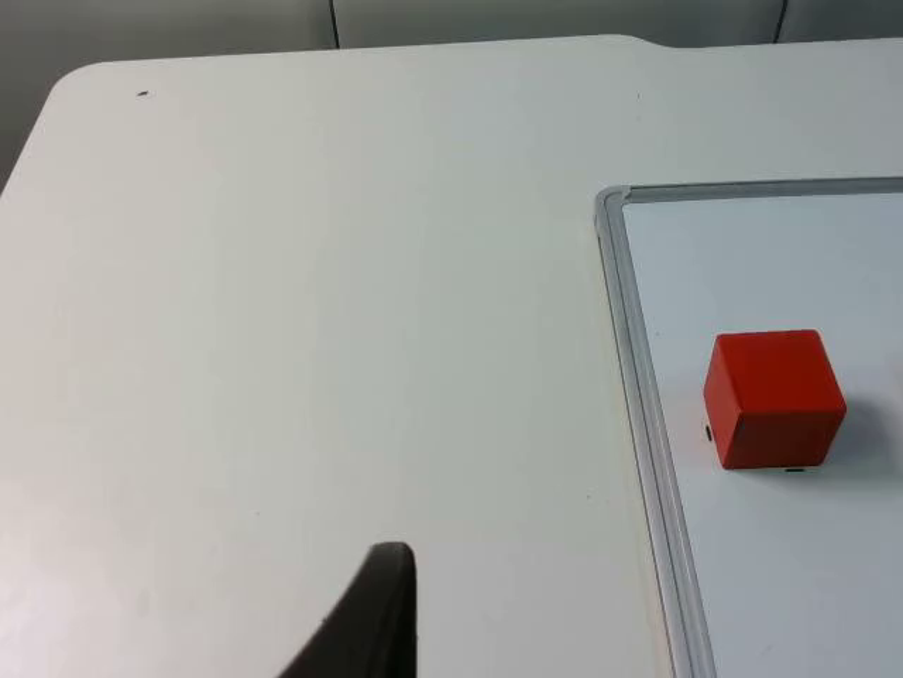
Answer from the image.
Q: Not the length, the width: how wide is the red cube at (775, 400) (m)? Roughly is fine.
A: Roughly 0.07 metres
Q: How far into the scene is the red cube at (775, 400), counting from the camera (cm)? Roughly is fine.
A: Roughly 41 centimetres
